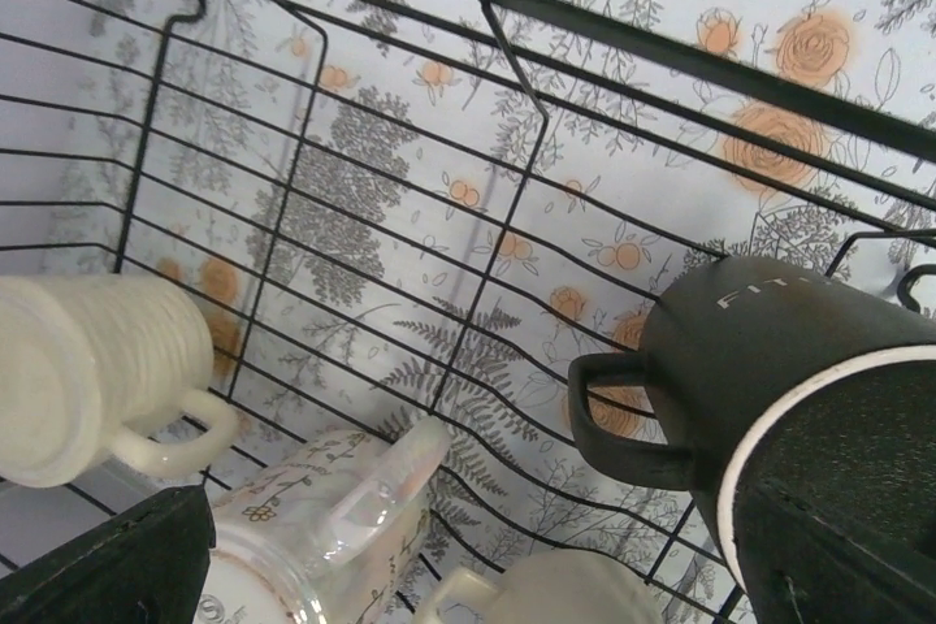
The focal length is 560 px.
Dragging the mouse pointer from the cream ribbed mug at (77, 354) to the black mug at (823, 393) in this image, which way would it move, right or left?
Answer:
Right.
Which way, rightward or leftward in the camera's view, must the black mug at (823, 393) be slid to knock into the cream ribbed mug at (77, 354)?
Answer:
Leftward.
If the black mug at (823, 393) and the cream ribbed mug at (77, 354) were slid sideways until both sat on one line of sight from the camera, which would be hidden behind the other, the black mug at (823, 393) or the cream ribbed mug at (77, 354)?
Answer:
The cream ribbed mug.
